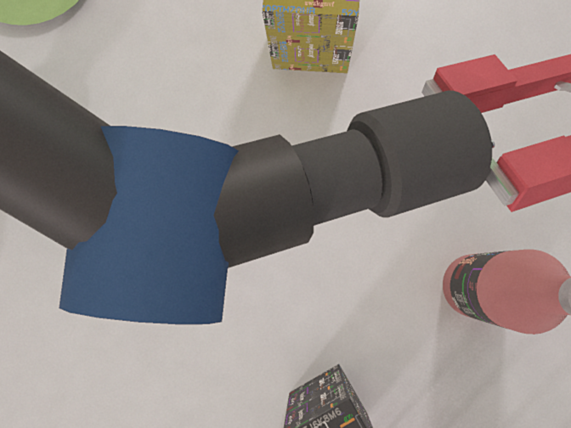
Query: the bottle at (522, 290) or the box at (311, 34) nearer to camera
Result: bottle
Query: Which is the more faraway one, the surface at (499, 201) or the surface at (259, 240)?
Result: surface at (499, 201)
Query: Which is closest to the camera between the surface at (11, 20) and the surface at (347, 174)?
Result: surface at (347, 174)
